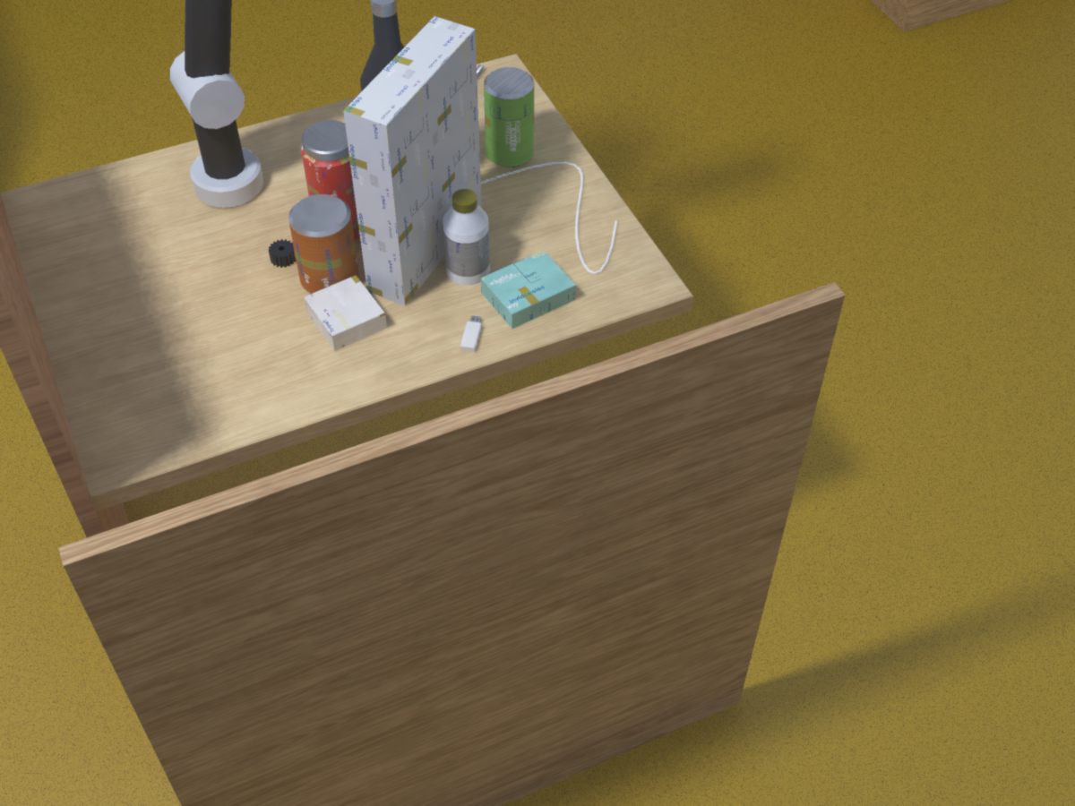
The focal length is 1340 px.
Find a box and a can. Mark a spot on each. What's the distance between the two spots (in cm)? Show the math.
Box: at (345, 312), depth ≈ 161.2 cm
Can: at (509, 116), depth ≈ 175.2 cm
Offset in the image plane ≈ 32.8 cm
Depth offset = 175.2 − 161.2 = 14.0 cm
Straight-line distance = √(offset in the image plane² + depth offset²) = √(32.8² + 14.0²) = 35.7 cm
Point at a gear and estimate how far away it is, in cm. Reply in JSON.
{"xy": [281, 253], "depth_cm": 169.0}
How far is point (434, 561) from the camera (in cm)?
138.2
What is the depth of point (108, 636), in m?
1.240
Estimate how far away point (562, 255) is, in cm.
171.6
